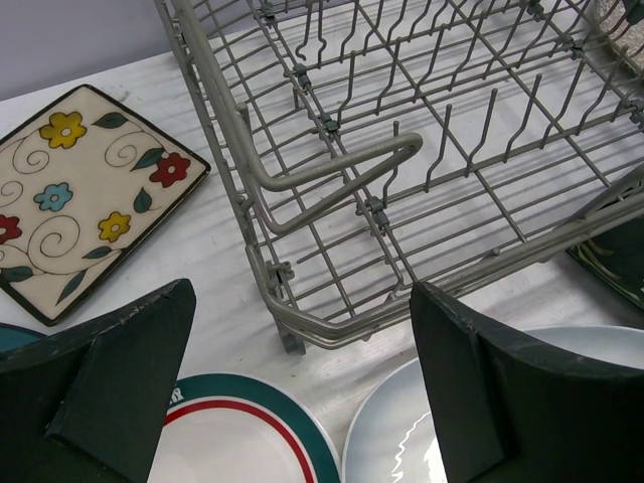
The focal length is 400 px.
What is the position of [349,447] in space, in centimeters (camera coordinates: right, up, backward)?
(2.6, -14.6, -28.5)

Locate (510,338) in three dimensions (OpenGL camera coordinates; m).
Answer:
(0.044, -0.021, -0.089)

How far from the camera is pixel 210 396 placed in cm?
31.4

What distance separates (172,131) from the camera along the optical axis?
0.447 metres

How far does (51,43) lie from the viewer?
1.463 ft

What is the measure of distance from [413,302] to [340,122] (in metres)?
0.319

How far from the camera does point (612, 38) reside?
0.474 metres

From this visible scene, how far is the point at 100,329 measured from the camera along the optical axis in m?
0.094

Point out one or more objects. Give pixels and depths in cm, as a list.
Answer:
- teal-rimmed plate (242, 423): 31.0 cm
- cream floral plate (81, 191): 40.3 cm

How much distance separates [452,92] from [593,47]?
0.183m

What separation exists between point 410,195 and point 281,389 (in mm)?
225

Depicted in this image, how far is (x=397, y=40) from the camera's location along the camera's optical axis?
0.451 m

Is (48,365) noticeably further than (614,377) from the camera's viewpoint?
Yes

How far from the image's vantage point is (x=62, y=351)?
79 millimetres

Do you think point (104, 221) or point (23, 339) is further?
point (104, 221)

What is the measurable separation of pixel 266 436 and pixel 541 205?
13.42 inches

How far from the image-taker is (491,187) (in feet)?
1.319

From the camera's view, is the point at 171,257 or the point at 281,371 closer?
the point at 281,371
